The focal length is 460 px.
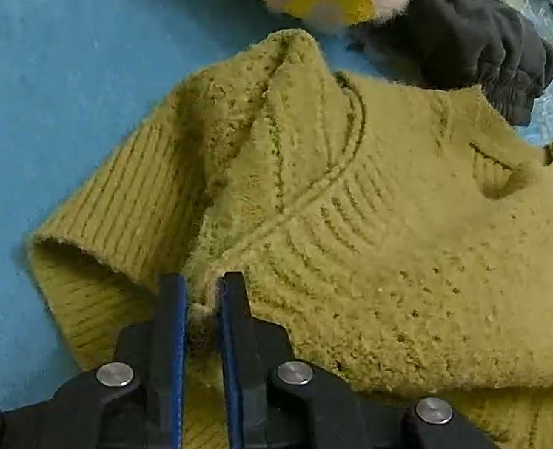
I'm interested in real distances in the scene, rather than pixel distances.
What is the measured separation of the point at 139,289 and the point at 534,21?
22.99 inches

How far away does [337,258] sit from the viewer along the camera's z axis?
155 millimetres

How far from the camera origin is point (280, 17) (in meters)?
0.27

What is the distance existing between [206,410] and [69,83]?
158mm

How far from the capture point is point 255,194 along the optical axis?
0.487ft

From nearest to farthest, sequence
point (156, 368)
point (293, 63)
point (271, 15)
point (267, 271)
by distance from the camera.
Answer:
point (156, 368), point (267, 271), point (293, 63), point (271, 15)

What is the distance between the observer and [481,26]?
0.27 m

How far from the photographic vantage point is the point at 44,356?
151 millimetres

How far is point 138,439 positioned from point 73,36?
0.20 m

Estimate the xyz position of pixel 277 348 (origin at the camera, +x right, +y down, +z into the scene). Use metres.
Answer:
(0.001, 0.026, 0.093)

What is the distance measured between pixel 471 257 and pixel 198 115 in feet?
0.43

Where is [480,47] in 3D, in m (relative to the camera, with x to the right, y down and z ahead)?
(0.145, -0.115, 0.275)

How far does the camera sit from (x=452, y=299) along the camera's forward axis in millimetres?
173

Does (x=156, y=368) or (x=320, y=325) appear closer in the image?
(x=156, y=368)

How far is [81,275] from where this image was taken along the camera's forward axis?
162mm

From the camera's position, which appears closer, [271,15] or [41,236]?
[41,236]

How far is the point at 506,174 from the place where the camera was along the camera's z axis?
10.24 inches

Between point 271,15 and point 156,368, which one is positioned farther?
point 271,15

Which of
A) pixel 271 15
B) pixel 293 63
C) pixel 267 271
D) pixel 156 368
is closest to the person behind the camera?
pixel 156 368

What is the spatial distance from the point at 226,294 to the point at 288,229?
1.89 inches

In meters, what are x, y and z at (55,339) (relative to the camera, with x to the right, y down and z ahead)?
(-0.082, 0.047, 0.156)

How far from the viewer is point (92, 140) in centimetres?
18.9

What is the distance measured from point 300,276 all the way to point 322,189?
0.114ft
